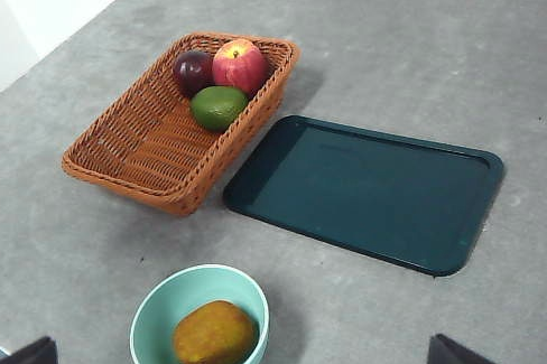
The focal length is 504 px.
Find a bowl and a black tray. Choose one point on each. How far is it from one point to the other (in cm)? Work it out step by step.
Bowl: at (150, 349), depth: about 43.9 cm
Black tray: at (365, 193), depth: about 53.7 cm
Offset across the image: about 25.5 cm
Depth offset = 53.7 - 43.9 = 9.8 cm
Total distance = sqrt(offset across the image^2 + depth offset^2) = sqrt(25.5^2 + 9.8^2) = 27.3 cm
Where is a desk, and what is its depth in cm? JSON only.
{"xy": [368, 334], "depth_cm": 44.1}
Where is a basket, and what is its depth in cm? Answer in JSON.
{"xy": [138, 148], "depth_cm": 66.6}
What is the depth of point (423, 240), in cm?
48.3
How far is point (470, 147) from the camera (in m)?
0.548
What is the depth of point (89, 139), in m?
0.621
